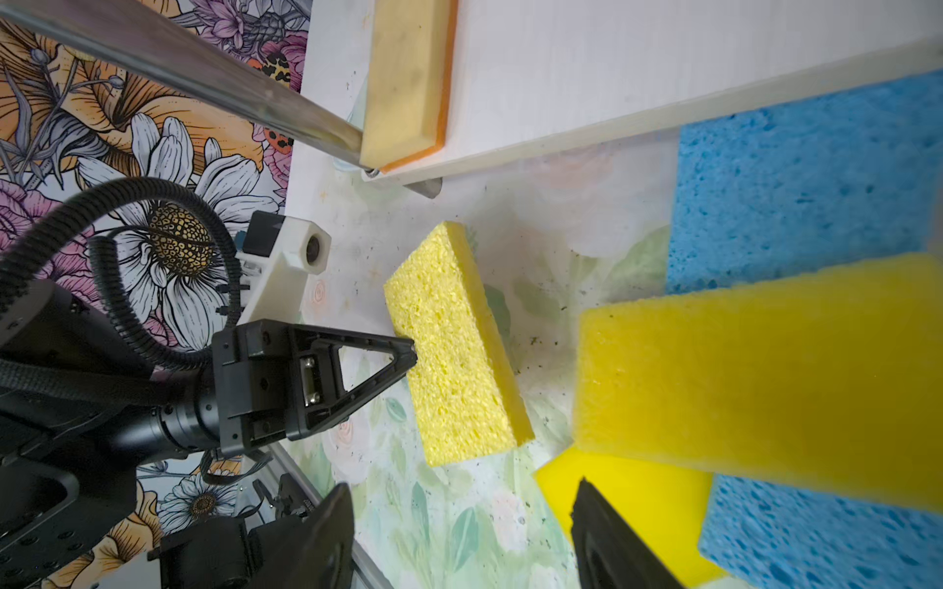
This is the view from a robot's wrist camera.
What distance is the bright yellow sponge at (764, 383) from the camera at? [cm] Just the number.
11.6
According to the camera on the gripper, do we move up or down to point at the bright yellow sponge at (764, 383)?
up
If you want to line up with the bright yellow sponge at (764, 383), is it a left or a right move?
right
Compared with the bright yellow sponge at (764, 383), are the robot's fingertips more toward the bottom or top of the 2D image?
bottom
